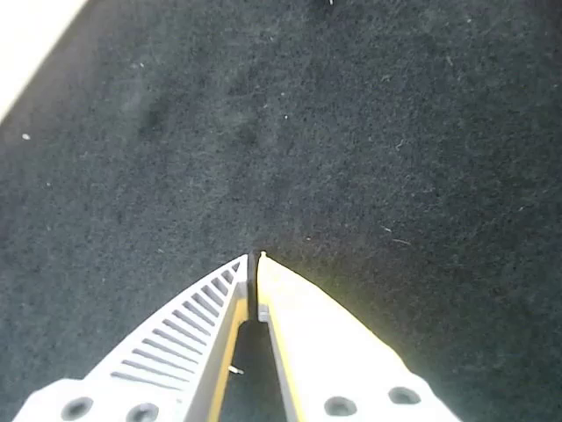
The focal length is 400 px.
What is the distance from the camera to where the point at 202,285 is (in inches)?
4.37

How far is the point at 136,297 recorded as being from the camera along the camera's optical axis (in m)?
0.12

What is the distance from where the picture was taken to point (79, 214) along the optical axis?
0.14m

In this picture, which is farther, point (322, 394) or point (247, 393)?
point (247, 393)

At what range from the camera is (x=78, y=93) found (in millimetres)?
139

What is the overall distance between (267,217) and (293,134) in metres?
0.03

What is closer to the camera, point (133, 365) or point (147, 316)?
point (133, 365)

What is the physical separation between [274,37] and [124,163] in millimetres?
67

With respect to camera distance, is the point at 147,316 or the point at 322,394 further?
the point at 147,316

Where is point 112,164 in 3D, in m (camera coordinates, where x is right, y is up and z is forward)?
(-0.055, 0.014, 0.137)

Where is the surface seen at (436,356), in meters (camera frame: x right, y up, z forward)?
(0.050, -0.045, 0.120)

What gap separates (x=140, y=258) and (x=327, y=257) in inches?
2.39

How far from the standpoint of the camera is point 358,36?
0.14 m

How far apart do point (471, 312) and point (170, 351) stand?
3.69 inches

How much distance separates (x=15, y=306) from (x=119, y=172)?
57 mm

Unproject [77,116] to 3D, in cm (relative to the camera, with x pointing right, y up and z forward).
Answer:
(-6.7, 3.1, 13.8)

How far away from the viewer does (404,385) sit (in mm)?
76

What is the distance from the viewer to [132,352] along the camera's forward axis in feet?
0.29

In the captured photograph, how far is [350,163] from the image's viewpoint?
0.13 metres

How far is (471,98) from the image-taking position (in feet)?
0.44

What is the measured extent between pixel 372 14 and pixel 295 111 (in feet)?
0.14
